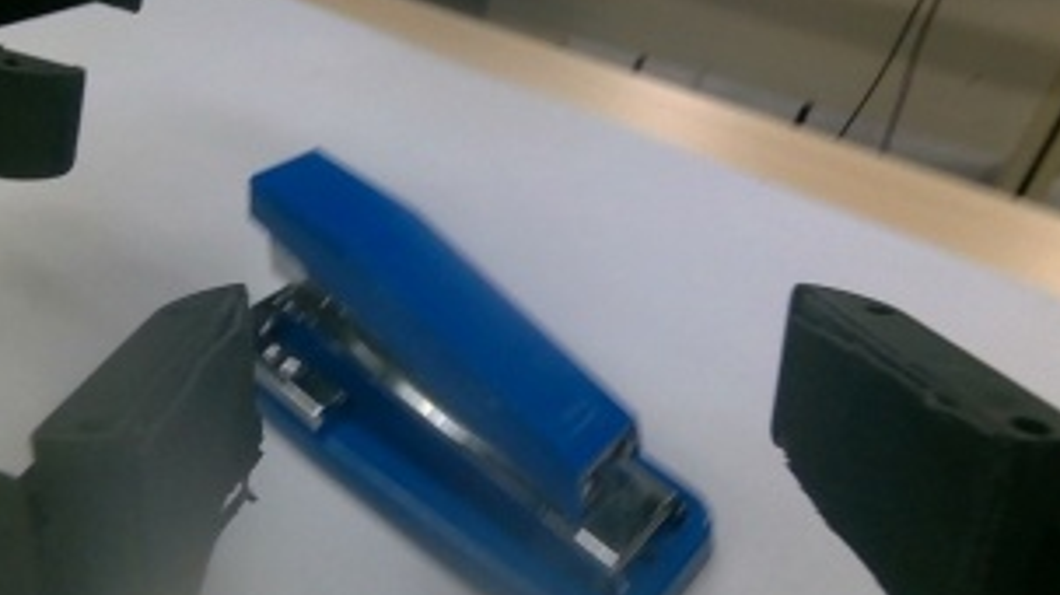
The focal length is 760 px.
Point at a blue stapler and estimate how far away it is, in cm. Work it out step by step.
Pixel: (425, 393)
Opposite edges: (368, 499), (528, 323)
Size in pixels = √((528 − 368)² + (499 − 323)²) = 238 px
Actual size ≈ 5.7 cm
Distance = focal length × actual size / size in pixels = 760 × 5.7 / 238 = 18.2 cm
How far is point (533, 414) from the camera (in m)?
0.156
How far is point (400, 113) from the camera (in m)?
0.350
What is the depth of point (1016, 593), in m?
0.063
